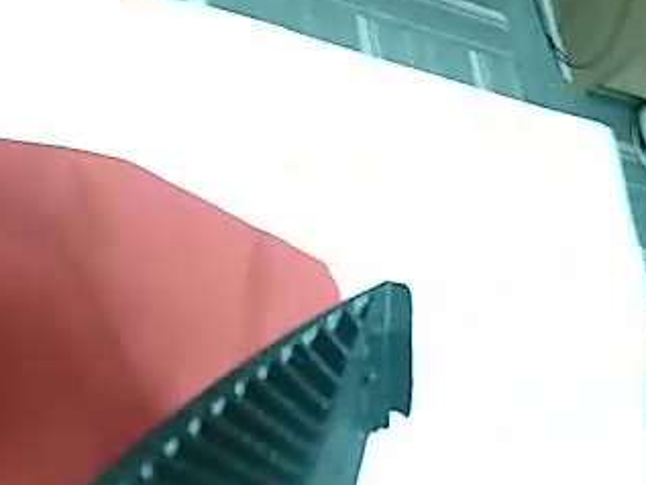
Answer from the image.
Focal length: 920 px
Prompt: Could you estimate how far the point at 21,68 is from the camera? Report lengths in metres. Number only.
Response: 0.308

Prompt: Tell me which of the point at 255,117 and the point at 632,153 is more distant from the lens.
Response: point at 632,153

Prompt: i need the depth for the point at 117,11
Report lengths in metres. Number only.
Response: 0.333

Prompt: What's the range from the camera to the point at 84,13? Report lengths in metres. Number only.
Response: 0.327

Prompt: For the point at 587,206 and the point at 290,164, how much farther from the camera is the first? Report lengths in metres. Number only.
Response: 0.069

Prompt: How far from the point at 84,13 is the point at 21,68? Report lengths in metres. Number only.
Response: 0.033

